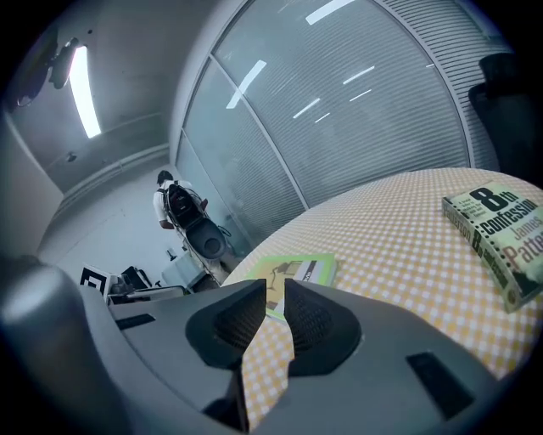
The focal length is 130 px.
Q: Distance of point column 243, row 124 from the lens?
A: roughly 88.5 centimetres
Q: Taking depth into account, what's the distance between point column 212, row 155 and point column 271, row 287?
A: roughly 150.3 centimetres
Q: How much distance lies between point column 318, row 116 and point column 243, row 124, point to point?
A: roughly 59.3 centimetres
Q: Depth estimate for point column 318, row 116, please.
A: roughly 59.3 centimetres
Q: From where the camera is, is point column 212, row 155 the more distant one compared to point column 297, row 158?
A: yes
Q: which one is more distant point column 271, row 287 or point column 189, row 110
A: point column 189, row 110
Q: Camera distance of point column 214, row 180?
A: roughly 153.0 centimetres
